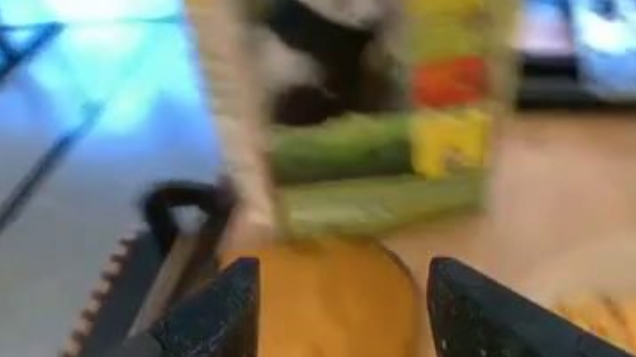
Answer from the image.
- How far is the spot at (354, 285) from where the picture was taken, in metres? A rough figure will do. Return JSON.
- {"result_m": 0.40}
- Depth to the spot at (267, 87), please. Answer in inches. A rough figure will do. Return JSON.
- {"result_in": 14}
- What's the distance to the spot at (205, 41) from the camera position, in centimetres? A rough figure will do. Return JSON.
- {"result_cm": 34}
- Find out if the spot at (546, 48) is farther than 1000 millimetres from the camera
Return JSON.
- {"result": false}
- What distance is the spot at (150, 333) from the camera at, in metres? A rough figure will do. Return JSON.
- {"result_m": 0.07}
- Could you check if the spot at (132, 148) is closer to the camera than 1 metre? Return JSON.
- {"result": false}
